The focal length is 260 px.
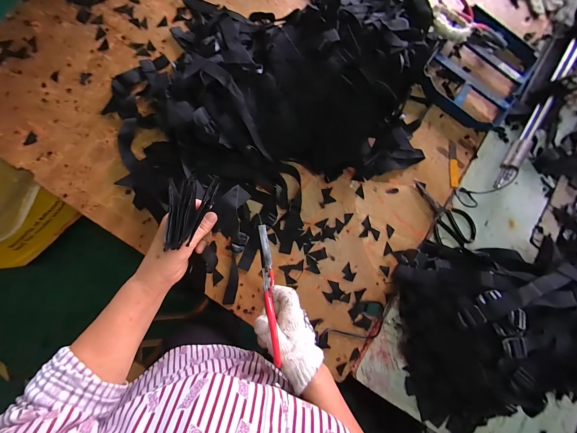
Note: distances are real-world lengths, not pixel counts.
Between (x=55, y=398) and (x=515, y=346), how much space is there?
61.5 cm

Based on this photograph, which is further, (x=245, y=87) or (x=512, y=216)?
(x=512, y=216)

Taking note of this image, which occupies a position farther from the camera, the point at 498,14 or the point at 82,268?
the point at 82,268

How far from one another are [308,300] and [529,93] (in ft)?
2.30

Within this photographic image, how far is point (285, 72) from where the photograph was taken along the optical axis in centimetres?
46.5

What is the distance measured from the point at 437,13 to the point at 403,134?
275mm

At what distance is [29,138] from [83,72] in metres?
0.17

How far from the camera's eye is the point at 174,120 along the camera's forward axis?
436 mm

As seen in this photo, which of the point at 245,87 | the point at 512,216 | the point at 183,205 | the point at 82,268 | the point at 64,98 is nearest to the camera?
the point at 183,205

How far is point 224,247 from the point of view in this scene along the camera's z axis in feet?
1.73

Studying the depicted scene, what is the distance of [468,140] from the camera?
0.60m

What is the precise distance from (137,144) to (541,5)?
40.00 inches

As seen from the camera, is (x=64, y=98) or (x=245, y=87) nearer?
(x=245, y=87)

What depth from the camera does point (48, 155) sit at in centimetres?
50.8

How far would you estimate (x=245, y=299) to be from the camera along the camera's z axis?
0.53m

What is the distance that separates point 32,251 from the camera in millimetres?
1043

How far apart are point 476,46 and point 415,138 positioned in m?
0.25

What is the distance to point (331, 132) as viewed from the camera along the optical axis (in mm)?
490

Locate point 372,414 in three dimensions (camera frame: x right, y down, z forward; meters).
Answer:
(0.418, 0.990, 1.287)

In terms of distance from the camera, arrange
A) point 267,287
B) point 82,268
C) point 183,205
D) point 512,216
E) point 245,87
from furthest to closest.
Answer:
1. point 82,268
2. point 512,216
3. point 245,87
4. point 267,287
5. point 183,205

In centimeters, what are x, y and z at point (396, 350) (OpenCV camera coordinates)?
(22.8, 28.2, 54.1)

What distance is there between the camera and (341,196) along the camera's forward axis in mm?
568

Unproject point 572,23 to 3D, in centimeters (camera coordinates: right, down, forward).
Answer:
(67.3, -45.8, 60.2)
